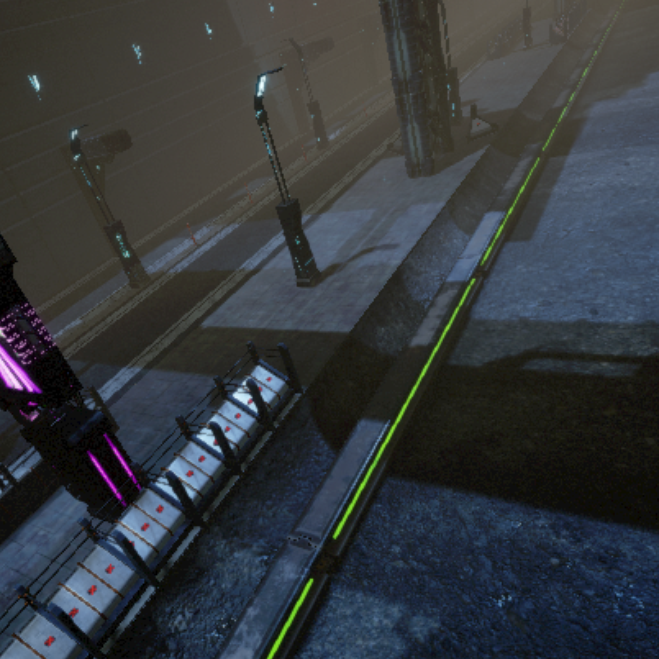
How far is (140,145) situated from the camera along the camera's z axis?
82.0 ft

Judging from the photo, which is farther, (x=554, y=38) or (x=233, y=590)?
(x=554, y=38)

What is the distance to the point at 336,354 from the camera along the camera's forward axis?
40.7 ft

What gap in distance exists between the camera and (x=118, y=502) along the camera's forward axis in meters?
8.19

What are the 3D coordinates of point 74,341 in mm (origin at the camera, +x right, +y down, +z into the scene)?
(-8482, 447, 16821)

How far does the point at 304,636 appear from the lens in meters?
7.70

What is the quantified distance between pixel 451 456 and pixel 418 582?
275 centimetres

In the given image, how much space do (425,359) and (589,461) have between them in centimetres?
382

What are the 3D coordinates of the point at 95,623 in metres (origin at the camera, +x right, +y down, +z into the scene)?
(-3.42, 4.31, 7.12)

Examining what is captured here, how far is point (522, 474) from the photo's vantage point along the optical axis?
9.42 metres

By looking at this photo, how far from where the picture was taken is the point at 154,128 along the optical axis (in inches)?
1021

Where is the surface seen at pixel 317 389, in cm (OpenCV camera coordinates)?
(-31, 137, 1156)

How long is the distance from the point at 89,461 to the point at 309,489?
4.09 meters

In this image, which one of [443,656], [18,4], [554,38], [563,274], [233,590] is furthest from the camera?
[554,38]

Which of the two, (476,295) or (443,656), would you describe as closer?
(443,656)

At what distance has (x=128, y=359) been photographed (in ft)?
48.1

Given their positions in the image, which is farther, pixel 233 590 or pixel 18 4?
pixel 18 4

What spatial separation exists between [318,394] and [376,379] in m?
1.66

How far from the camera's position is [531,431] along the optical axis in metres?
10.2

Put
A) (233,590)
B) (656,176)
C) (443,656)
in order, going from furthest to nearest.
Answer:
(656,176), (233,590), (443,656)

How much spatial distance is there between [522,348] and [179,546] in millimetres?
8692

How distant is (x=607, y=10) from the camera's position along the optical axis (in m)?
50.2

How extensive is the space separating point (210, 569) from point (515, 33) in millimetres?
45855
